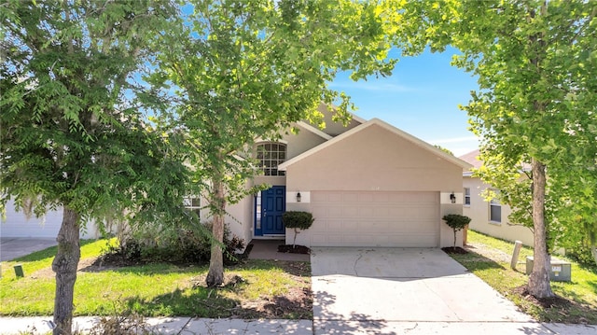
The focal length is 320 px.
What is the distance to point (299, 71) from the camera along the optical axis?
6660 mm

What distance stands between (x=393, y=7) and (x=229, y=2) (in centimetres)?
416

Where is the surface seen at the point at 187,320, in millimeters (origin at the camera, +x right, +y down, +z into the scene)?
(-2054, 2843, 5957)

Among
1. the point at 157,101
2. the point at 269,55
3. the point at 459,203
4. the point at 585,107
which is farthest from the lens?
the point at 459,203

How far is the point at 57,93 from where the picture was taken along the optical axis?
331cm

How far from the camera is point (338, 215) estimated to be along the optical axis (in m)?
12.5

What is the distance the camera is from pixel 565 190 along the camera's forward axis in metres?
5.92

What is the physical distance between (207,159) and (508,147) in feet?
24.2

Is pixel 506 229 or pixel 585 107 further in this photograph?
pixel 506 229

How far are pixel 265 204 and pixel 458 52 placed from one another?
892cm

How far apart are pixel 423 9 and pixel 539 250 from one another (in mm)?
6289

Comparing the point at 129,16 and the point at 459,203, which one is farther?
the point at 459,203

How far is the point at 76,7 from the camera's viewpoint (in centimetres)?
399

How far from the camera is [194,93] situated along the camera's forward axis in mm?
5398

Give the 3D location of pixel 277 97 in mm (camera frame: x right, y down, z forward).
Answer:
(-476, -1587, 7270)

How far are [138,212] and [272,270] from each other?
19.4 feet

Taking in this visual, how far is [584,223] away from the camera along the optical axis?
671 centimetres

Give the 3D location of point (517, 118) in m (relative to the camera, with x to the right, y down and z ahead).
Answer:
(4.25, -0.94, 6.23)

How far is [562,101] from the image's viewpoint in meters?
5.90

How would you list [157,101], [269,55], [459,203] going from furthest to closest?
[459,203] → [269,55] → [157,101]

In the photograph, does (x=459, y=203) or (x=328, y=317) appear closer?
(x=328, y=317)

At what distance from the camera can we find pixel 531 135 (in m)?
6.13

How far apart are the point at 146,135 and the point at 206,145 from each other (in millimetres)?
818
